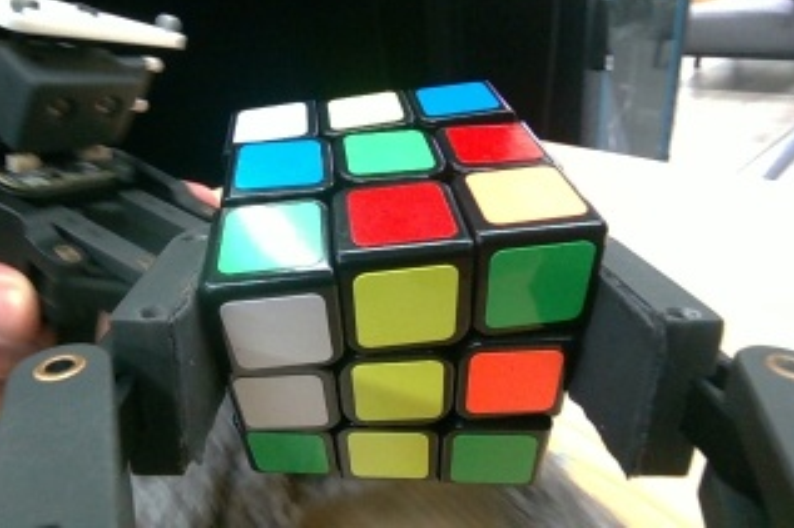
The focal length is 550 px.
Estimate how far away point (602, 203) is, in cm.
44.7
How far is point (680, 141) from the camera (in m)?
2.216
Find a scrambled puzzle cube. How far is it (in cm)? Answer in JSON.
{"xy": [391, 291], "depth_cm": 7.7}
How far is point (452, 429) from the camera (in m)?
0.093
